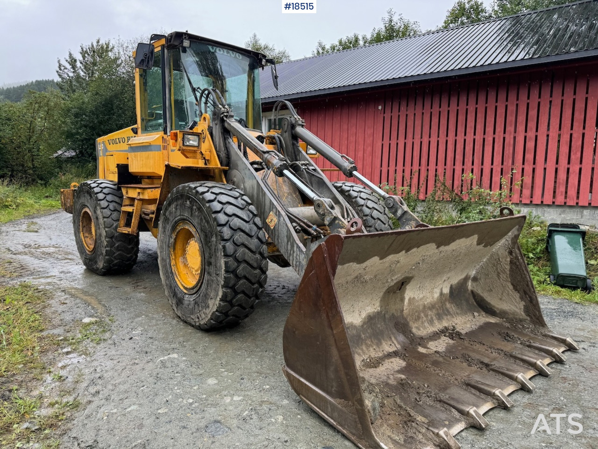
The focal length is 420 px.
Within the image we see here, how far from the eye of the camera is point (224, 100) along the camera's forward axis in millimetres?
4250

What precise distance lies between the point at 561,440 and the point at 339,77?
9.93 metres

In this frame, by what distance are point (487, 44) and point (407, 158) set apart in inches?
122

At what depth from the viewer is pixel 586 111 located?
24.1ft

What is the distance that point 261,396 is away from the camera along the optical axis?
271 cm

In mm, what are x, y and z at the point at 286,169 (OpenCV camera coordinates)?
(-109, -464, 3590)

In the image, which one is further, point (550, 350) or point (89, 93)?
point (89, 93)

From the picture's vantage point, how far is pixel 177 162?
4.33 meters

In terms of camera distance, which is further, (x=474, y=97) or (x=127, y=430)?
(x=474, y=97)

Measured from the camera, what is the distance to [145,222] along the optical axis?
207 inches

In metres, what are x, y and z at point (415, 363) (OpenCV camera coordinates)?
(0.79, 0.94, 2.88)

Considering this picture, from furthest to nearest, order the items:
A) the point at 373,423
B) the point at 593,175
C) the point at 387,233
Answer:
the point at 593,175, the point at 387,233, the point at 373,423

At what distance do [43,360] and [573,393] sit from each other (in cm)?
372

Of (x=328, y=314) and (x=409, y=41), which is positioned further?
(x=409, y=41)

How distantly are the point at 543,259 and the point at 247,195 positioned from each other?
475cm

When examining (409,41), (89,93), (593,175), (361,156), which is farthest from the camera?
(89,93)

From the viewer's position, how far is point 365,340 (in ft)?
9.69

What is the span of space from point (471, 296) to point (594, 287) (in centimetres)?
287

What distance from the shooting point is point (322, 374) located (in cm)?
239

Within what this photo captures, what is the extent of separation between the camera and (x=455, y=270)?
3.60 metres

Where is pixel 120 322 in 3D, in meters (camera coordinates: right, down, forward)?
(-1.69, 0.93, 4.02)

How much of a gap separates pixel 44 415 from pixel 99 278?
137 inches

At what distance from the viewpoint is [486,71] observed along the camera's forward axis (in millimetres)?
7926
